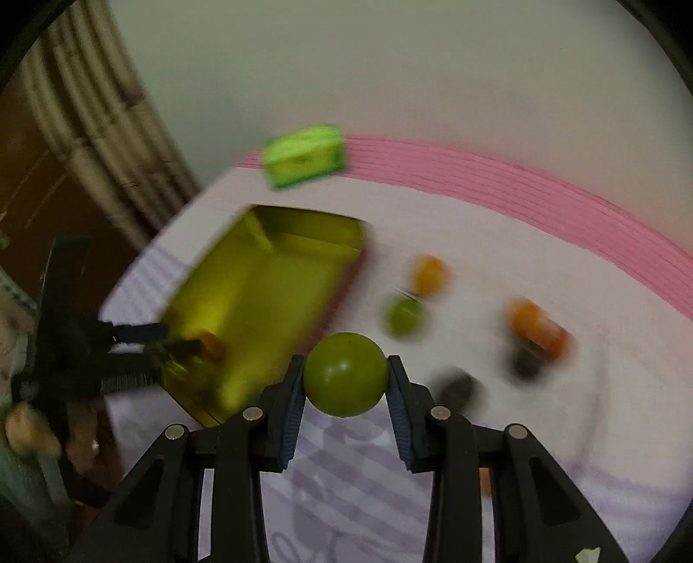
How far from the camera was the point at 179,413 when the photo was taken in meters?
0.223

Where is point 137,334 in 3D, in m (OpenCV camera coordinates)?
(-0.205, 0.040, 0.205)

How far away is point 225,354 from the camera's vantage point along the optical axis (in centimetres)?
25.2

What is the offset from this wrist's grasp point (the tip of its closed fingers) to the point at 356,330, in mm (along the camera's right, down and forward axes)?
(9, -3, 111)

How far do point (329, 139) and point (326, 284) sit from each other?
243 mm

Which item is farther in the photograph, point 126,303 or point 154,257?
point 154,257

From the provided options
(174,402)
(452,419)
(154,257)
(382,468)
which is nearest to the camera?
(452,419)

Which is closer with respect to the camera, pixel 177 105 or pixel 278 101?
pixel 278 101

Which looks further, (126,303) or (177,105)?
(177,105)

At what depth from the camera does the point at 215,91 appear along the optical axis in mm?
539

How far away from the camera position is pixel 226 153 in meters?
0.768

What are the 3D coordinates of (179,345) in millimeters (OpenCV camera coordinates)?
(-134, 43, 186)

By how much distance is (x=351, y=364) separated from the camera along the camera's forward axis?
0.323 feet

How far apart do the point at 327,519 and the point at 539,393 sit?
199 millimetres

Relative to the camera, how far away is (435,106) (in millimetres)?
345

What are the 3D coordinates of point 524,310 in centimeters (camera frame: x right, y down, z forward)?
(14.6, 1.4, 18.1)

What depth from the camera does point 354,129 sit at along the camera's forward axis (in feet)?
1.549

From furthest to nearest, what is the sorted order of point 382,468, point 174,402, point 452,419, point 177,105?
point 177,105
point 174,402
point 382,468
point 452,419

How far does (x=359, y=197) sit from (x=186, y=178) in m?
1.034

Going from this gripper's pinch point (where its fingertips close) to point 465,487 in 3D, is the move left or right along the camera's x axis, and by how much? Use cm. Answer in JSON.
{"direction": "right", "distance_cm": 2.7}

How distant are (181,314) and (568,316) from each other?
0.416 meters

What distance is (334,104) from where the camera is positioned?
0.440 metres

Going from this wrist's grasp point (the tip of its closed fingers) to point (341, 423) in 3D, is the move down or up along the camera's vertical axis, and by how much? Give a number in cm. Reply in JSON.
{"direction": "down", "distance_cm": 6.6}

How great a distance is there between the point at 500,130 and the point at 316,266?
1.174ft

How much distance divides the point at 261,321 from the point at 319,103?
1.530 ft

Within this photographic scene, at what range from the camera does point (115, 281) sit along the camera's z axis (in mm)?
895

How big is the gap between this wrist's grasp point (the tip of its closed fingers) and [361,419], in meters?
0.091
